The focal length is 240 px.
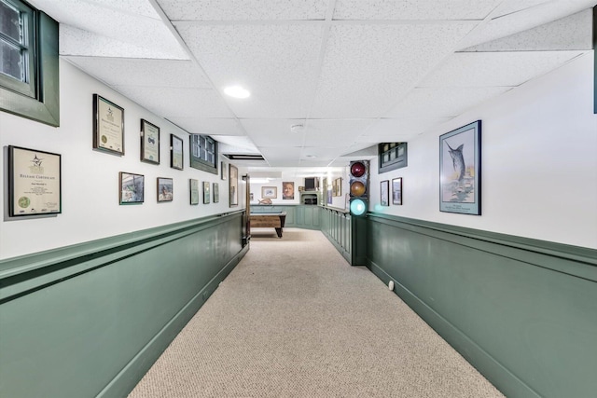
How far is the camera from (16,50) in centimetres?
115

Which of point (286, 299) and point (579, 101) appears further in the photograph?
point (286, 299)

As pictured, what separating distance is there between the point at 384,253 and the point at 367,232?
88 centimetres

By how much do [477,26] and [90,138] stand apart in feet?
7.59

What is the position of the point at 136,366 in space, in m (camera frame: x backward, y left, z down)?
(-1.81, 1.22, 1.27)

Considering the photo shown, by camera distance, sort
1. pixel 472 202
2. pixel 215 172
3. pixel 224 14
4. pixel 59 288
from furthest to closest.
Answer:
pixel 215 172, pixel 472 202, pixel 59 288, pixel 224 14

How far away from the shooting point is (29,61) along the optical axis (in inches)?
47.3

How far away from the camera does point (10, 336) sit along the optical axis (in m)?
1.06

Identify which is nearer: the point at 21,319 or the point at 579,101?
the point at 21,319

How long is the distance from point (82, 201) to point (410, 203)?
349 cm

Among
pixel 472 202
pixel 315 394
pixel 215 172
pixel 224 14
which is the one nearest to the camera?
pixel 224 14

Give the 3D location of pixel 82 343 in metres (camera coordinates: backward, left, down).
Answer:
(-1.41, 1.26, 0.85)

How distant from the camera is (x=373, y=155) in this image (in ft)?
15.0

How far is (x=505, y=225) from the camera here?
188cm

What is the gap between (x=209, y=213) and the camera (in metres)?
3.79

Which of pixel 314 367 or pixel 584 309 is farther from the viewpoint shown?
pixel 314 367

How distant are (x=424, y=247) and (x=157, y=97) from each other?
3126 millimetres

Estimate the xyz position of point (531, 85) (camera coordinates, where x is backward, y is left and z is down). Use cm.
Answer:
(-166, -161, -79)

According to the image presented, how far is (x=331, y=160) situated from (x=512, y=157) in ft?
12.6

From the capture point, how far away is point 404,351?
2193 mm

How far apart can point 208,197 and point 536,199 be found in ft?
12.1

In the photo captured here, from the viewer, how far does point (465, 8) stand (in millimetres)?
1057

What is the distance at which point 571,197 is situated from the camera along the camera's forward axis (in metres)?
1.43
